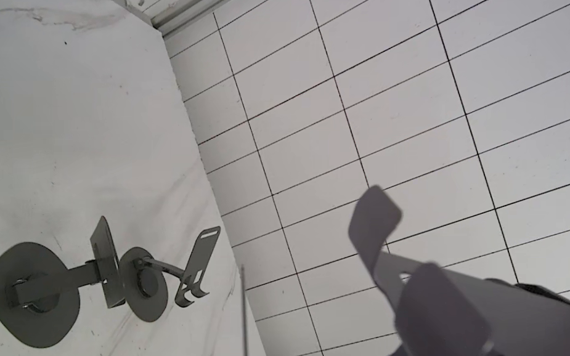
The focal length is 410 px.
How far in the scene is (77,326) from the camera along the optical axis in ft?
1.17

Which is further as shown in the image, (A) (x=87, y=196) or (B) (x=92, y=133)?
(B) (x=92, y=133)

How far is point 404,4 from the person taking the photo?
2.356 feet

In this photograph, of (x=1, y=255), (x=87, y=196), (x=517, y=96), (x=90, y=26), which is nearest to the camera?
(x=1, y=255)

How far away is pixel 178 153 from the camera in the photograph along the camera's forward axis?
0.69m

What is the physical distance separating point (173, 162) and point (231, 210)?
0.15m

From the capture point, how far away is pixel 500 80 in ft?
2.23

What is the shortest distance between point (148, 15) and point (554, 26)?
2.053ft

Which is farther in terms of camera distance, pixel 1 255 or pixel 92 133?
pixel 92 133

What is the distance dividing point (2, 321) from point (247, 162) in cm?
51.5

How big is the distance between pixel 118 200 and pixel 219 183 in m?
0.30

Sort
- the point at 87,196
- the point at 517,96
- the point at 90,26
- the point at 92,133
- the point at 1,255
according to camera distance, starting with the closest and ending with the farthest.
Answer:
the point at 1,255, the point at 87,196, the point at 92,133, the point at 90,26, the point at 517,96

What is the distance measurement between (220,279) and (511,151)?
482 mm

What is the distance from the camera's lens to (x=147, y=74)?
2.250ft

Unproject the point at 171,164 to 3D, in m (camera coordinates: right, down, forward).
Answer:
(-0.179, -0.016, 0.648)

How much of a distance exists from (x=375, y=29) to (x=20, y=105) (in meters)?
0.53

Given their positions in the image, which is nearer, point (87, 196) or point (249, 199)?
point (87, 196)

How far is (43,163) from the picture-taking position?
1.309 feet

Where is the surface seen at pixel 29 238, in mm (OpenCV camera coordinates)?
(-227, 50, 348)

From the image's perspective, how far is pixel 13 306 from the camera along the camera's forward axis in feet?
1.00

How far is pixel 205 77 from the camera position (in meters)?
0.79

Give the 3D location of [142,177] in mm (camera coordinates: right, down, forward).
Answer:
(-195, 2, 559)

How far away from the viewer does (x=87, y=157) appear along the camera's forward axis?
1.529 ft
